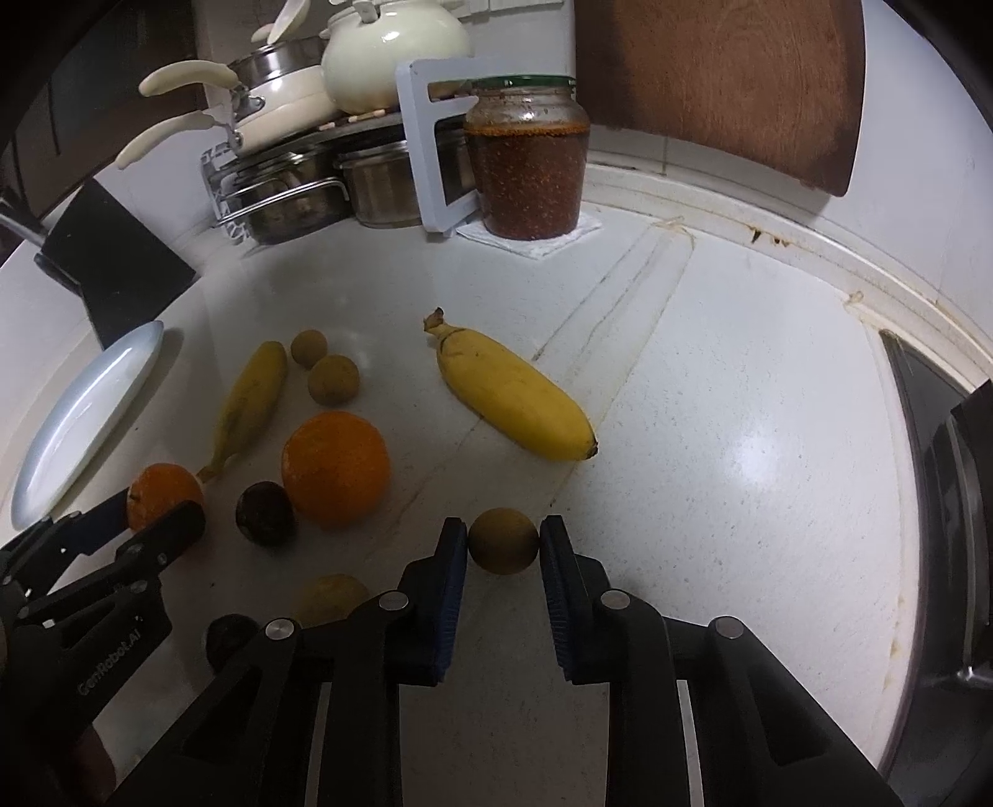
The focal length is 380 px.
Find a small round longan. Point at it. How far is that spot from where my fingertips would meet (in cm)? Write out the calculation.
Where the fingertips would meet: pixel (505, 532), depth ≈ 12.9 cm
Small round longan: pixel (503, 541), depth ≈ 11.7 cm
Ahead = object depth - fingertip depth = 11.7 - 12.9 = -1.2 cm
Right of the fingertips ≈ -0.1 cm
Down from the fingertips ≈ -0.1 cm
Straight-line distance = √(ahead² + right² + down²) = √((-1.2)² + (-0.1)² + (-0.1)²) = 1.2 cm
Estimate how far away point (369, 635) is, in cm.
6.3
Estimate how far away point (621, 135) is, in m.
0.298
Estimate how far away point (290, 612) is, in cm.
12.4
